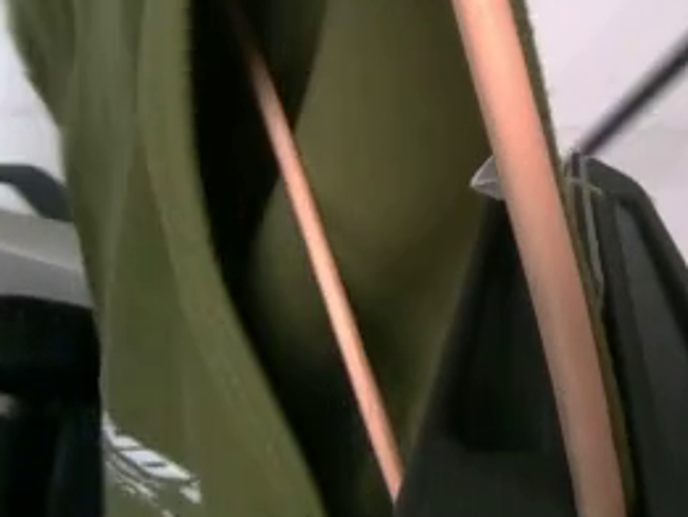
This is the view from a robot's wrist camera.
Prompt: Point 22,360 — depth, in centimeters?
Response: approximately 83.7 cm

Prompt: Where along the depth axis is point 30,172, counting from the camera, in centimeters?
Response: approximately 89.1 cm

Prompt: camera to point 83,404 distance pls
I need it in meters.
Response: approximately 0.837 m

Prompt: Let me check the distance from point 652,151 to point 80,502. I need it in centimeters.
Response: approximately 94.5 cm

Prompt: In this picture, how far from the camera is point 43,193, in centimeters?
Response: approximately 88.2 cm

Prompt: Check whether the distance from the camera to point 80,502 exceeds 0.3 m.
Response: yes

